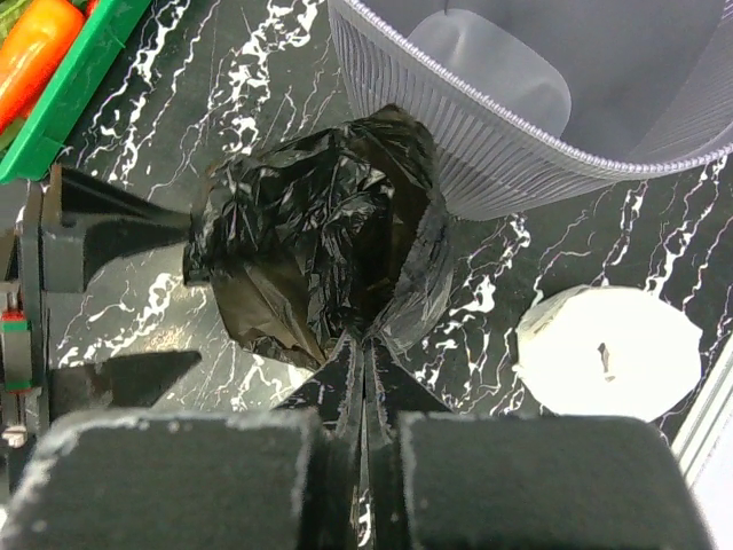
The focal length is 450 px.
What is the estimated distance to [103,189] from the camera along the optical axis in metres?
0.213

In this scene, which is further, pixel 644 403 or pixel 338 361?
pixel 644 403

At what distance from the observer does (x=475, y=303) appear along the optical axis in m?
0.485

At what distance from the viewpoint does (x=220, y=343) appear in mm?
482

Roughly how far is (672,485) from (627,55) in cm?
45.4

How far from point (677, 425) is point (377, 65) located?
0.232 m

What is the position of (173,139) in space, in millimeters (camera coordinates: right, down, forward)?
(-215, -153, 485)

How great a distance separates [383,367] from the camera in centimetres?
10.0

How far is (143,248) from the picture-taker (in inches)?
7.95

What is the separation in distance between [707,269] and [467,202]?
0.312 metres

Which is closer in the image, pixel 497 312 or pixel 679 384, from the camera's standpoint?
pixel 679 384

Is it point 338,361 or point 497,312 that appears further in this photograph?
point 497,312

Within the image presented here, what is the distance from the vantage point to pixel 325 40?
0.487 meters

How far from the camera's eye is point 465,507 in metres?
0.034

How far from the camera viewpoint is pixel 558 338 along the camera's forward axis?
39.9cm

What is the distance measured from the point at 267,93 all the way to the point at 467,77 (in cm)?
22.0

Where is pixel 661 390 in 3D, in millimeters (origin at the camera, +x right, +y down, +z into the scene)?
(255, 97, 390)
